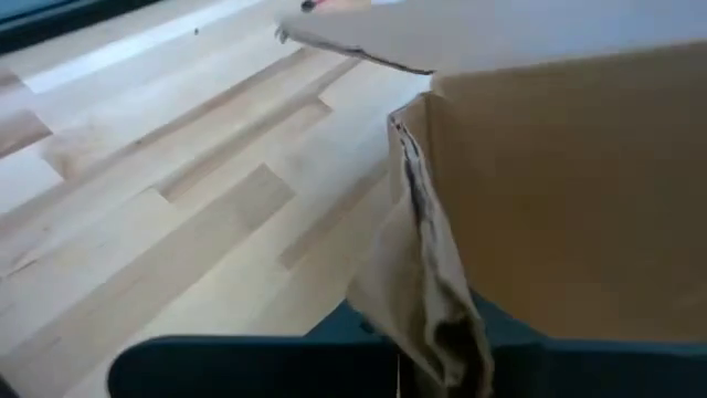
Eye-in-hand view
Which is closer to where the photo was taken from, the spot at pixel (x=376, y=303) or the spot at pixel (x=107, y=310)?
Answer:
The spot at pixel (x=376, y=303).
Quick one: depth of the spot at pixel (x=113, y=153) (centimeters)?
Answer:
Approximately 30.1 centimeters.
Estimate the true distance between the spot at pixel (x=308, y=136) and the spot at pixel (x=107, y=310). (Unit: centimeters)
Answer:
Approximately 21.8 centimeters.
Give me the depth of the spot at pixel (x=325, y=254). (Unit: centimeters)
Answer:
Approximately 30.2 centimeters.
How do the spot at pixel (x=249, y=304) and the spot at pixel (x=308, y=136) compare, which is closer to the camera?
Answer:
The spot at pixel (x=249, y=304).
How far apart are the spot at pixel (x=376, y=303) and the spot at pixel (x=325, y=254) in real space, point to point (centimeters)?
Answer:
Approximately 23.6 centimeters.
